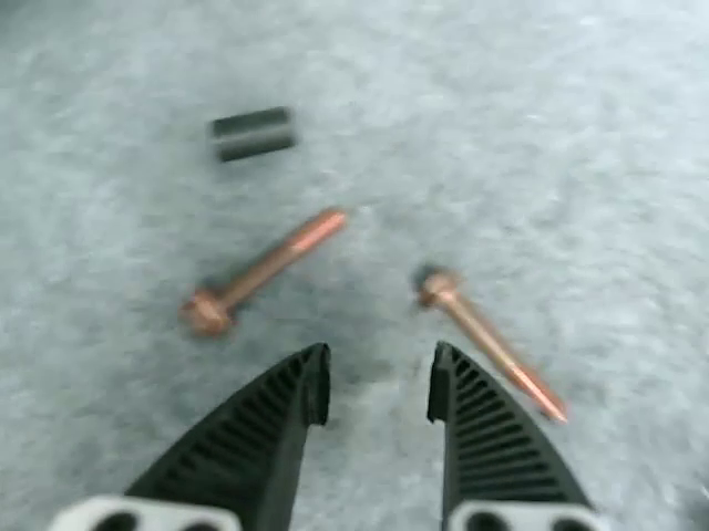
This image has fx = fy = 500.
What's the as-the-crow-flies distance from pixel x=195, y=365 to the black sleeve at pixel x=254, y=133? Roughly is fine. Tell me briefly.

That's roughly 0.10 m.

Which one is farther, camera-wise: the black sleeve at pixel x=254, y=133 or pixel x=212, y=304? Tell me briefly.

The black sleeve at pixel x=254, y=133 lies farther out.

Pixel x=145, y=222 and pixel x=314, y=508: which one is nearer to the camera? Tell me briefly.

pixel x=314, y=508

closer one? pixel x=27, y=368 / pixel x=38, y=166
Tell me briefly.

That would be pixel x=27, y=368.

What's the camera depth reading for pixel x=195, y=365? Roughly is fine. Tell me briefly.

0.17 m from the camera.

need distance pixel x=314, y=508 to pixel x=212, y=304
Roughly is fine. Tell me briefly.

I get 0.07 m.

